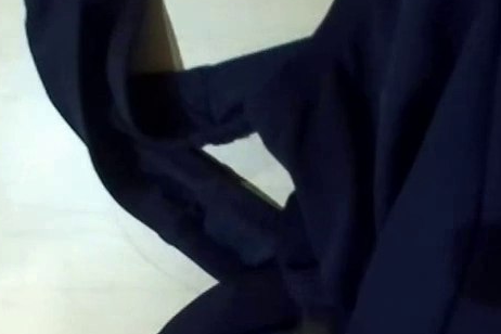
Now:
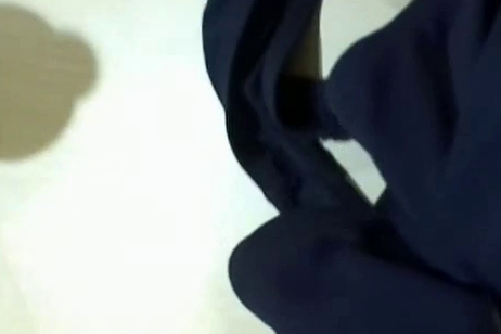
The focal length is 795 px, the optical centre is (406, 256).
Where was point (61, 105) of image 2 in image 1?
out of view
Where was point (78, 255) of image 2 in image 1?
out of view
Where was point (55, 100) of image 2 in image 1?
out of view
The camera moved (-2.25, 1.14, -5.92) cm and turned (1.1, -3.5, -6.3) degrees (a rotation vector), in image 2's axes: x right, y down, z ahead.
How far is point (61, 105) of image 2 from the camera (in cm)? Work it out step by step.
Same point in image 1: out of view, so can't triangulate
Estimated depth ≈ 35.8 cm
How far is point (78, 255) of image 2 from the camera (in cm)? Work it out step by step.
Same point in image 1: out of view, so can't triangulate
Estimated depth ≈ 37.2 cm
